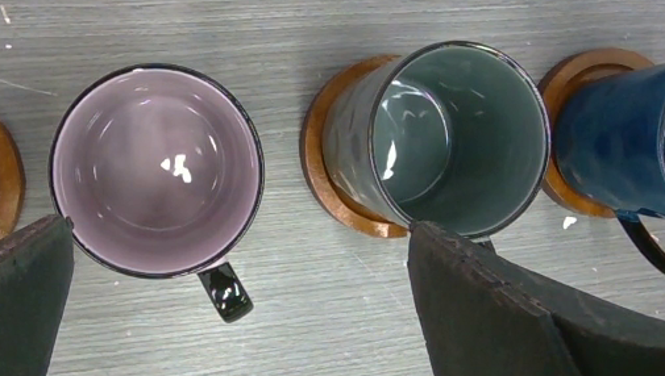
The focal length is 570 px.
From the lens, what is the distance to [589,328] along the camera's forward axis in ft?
0.270

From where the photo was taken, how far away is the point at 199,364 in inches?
13.01

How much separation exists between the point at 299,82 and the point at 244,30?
44 mm

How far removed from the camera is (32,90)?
29.1 cm

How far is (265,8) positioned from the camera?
328 millimetres

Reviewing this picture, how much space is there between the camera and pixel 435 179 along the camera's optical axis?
13.99 inches

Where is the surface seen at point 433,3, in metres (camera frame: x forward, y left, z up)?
(0.359, -0.062, 0.115)

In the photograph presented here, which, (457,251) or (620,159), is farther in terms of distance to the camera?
(620,159)

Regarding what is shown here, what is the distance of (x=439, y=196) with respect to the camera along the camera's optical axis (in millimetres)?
339

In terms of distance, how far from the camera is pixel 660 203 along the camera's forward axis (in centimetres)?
32.1

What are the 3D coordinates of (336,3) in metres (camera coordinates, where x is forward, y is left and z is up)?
(0.340, -0.002, 0.111)

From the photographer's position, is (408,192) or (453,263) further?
(408,192)

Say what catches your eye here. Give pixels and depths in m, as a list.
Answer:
- grey-green cup (454, 151): 0.351 m
- lilac cup (157, 171): 0.307 m

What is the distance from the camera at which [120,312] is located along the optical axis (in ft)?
1.032

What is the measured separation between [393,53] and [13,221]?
240mm

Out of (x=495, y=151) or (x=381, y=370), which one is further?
(x=381, y=370)

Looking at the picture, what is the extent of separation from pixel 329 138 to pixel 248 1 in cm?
9.5

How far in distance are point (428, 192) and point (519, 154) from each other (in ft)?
0.231
